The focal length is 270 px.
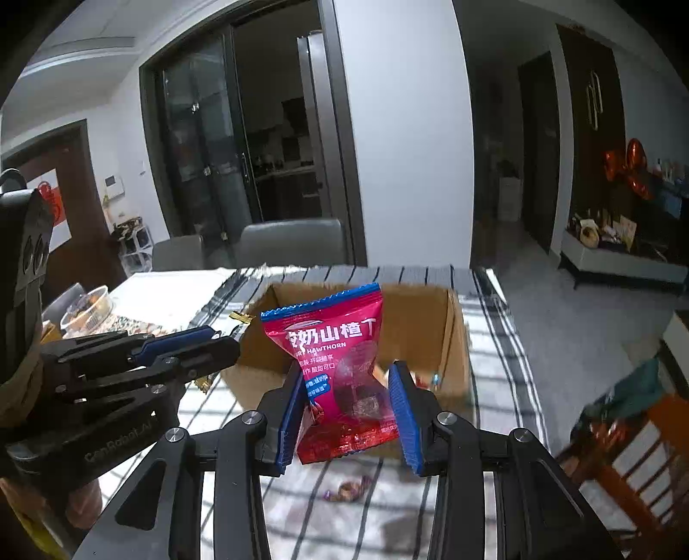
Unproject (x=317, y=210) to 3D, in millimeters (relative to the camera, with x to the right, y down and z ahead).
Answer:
(-409, -1120, 3332)

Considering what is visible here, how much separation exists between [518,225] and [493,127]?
4.373ft

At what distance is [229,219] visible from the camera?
1.724m

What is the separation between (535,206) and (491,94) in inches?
61.67

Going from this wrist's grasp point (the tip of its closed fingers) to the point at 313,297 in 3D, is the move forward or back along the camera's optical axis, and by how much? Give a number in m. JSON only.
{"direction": "forward", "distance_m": 0.207}

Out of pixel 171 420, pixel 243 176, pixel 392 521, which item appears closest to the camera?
pixel 171 420

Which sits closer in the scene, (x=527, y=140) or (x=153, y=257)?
(x=153, y=257)

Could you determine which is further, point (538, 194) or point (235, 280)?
point (538, 194)

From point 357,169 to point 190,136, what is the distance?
1272 mm

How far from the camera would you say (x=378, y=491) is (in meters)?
0.237

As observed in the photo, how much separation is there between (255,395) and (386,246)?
1323 millimetres

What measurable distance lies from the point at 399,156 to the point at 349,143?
26.0 centimetres

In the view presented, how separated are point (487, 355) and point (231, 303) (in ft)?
1.875

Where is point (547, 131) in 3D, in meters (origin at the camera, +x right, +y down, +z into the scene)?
(1.997, -1.659, 1.696)

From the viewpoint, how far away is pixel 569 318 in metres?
1.358

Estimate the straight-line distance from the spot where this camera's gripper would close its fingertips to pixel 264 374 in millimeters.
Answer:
113

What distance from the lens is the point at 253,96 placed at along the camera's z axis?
2.752 metres

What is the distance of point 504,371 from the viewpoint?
0.345 meters

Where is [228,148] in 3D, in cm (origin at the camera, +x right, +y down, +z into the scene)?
(-77.9, -96.1, 140.1)

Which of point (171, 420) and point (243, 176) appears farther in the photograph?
point (243, 176)

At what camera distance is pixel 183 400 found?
0.367m

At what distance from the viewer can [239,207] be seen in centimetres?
164.9

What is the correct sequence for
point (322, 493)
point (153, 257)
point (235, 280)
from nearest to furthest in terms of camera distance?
1. point (322, 493)
2. point (235, 280)
3. point (153, 257)

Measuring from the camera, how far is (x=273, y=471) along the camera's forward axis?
2.48 inches

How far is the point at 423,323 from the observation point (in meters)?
0.319

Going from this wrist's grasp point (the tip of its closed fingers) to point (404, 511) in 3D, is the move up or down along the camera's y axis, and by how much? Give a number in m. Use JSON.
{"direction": "down", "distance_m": 0.195}

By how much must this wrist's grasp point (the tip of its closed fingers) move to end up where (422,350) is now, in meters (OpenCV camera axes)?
(0.098, 0.037, 0.215)
